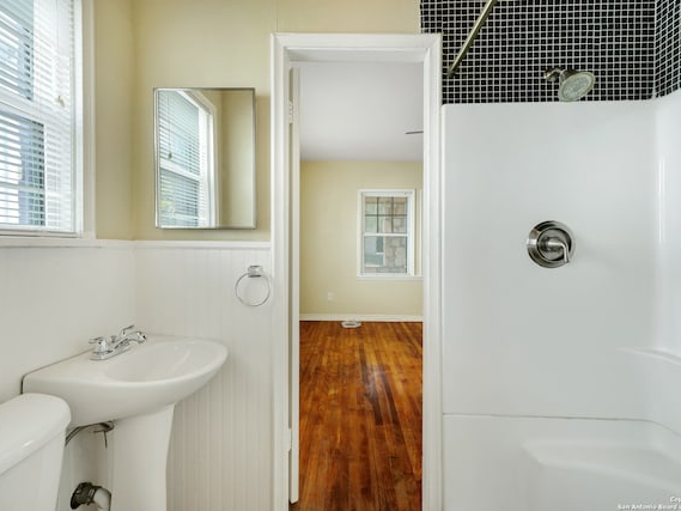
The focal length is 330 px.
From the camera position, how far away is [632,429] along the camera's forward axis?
4.02 ft

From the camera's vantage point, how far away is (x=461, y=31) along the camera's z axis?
4.52ft

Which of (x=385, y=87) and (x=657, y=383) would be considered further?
(x=385, y=87)

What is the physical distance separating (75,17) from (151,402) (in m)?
1.38

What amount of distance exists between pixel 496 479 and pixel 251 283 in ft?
4.06

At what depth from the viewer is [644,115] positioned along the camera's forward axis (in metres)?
1.23

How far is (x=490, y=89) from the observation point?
1.34 metres

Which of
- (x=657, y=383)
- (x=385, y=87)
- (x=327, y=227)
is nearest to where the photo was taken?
(x=657, y=383)

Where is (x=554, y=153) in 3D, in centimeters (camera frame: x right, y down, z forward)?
(81, -38, 125)

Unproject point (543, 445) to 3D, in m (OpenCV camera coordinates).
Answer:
(0.76, 0.71, 1.24)

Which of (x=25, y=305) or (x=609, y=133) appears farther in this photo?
(x=609, y=133)

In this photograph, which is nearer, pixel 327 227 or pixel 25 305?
pixel 25 305

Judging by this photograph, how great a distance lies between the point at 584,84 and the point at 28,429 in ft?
5.79

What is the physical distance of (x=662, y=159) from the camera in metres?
1.21

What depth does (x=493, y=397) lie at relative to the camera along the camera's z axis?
129 cm

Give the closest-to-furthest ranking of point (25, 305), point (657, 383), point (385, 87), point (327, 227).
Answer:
point (25, 305) → point (657, 383) → point (385, 87) → point (327, 227)

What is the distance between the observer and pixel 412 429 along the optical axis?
7.01ft

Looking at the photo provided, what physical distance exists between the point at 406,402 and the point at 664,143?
210 centimetres

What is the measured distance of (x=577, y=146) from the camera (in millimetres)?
1249

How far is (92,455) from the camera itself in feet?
3.99

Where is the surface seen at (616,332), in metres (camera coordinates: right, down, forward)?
(1.03, 0.29, 1.25)

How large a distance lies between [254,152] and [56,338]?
96 cm

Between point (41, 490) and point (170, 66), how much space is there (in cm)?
153
